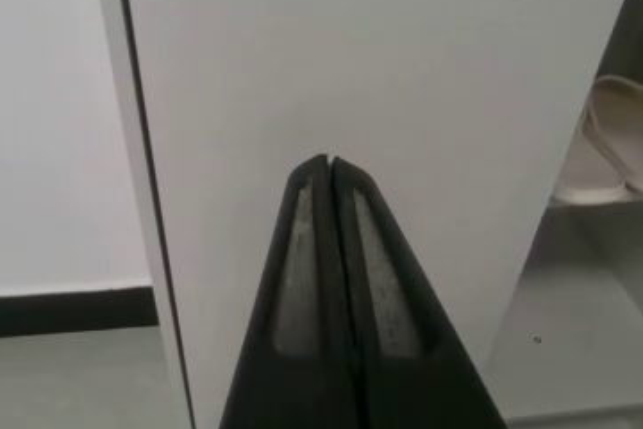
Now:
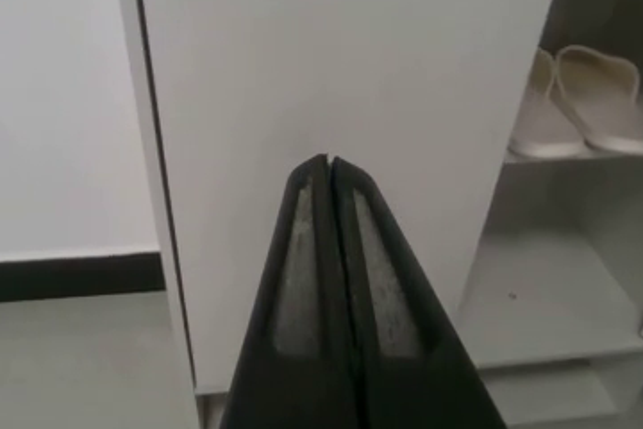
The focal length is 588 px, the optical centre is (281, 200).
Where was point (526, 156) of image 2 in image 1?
[563, 201]
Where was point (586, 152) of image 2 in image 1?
[628, 196]
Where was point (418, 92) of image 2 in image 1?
[449, 145]
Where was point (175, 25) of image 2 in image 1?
[167, 77]
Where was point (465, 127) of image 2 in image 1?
[500, 182]
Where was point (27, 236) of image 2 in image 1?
[17, 271]
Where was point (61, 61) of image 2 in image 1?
[51, 90]
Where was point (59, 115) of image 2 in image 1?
[49, 146]
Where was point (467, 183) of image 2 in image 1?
[499, 240]
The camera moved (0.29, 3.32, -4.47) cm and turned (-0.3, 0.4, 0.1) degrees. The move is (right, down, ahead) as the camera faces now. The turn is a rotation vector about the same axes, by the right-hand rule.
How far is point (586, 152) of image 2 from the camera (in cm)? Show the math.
Same point in image 1: (628, 196)
Lens distortion: small
With the camera's turn undone = (628, 196) rotated by (0.3, -0.4, -0.1) degrees = (622, 192)
Shift in y = 192 - 152 = 40 px
Pixels from centre = 192 - 200 = -8 px
Depth = (focal length · move down - pixels from centre · move ahead) / shift = (588 · 3.32 - (-8) · (-4.47)) / 40 = (1952.16 - 35.76) / 40 = 1916.4 / 40 = 47.9 cm
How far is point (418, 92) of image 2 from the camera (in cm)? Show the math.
Same point in image 1: (449, 145)
Lens distortion: small
With the camera's turn undone = (449, 145) rotated by (0.3, -0.4, -0.1) degrees = (445, 142)
Shift in y = 142 - 92 = 50 px
Pixels from centre = 142 - 200 = -58 px
Depth = (focal length · move down - pixels from centre · move ahead) / shift = (588 · 3.32 - (-58) · (-4.47)) / 50 = (1952.16 - 259.26) / 50 = 1692.9 / 50 = 33.9 cm
